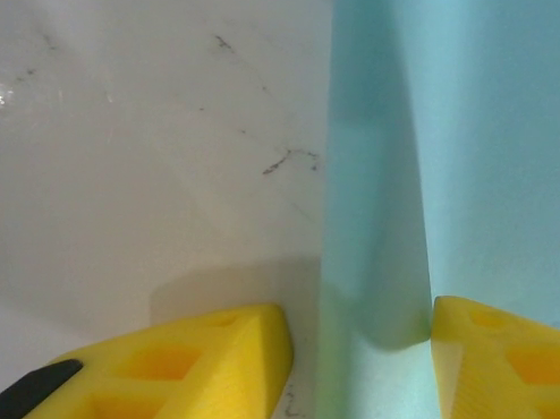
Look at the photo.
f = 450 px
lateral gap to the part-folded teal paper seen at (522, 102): 34 mm right
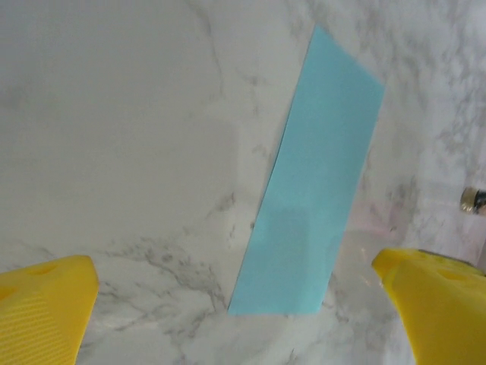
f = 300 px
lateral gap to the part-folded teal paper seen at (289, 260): 32 mm right
